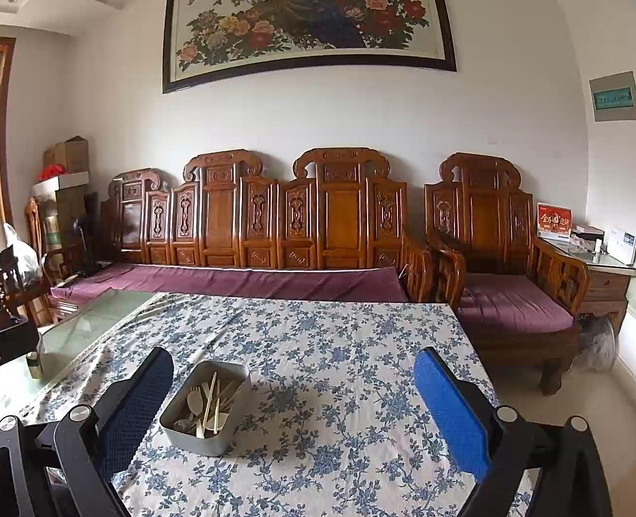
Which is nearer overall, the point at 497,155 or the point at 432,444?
the point at 432,444

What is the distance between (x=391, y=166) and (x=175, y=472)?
161.9 centimetres

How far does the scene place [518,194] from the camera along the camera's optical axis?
1.42 m

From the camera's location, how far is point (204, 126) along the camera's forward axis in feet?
5.33

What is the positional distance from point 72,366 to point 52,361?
0.10 metres

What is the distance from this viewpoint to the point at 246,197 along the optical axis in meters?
1.65

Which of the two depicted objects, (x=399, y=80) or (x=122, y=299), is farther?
(x=399, y=80)

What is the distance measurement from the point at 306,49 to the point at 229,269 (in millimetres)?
1359

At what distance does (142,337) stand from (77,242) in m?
1.45

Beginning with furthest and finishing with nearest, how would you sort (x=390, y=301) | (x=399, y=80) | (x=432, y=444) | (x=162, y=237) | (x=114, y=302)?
(x=162, y=237) → (x=399, y=80) → (x=390, y=301) → (x=114, y=302) → (x=432, y=444)

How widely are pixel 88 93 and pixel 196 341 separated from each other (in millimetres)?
2364

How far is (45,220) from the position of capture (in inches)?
58.23

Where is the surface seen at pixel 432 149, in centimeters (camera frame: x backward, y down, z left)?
(-149.9, -60.9, -64.6)

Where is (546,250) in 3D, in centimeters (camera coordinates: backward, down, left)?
(-125.1, -5.7, -123.6)

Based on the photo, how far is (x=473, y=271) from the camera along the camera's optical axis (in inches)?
58.95

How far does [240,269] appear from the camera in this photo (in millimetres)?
1612

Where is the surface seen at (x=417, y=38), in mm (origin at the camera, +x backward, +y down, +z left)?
(-1293, -1252, -597)

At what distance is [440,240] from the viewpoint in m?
1.37

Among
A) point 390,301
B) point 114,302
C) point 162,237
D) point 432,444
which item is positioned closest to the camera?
point 432,444

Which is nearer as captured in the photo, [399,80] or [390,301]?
[390,301]

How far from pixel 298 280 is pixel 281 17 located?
1562mm

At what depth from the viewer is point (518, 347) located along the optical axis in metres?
0.95

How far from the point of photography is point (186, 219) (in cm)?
171.0
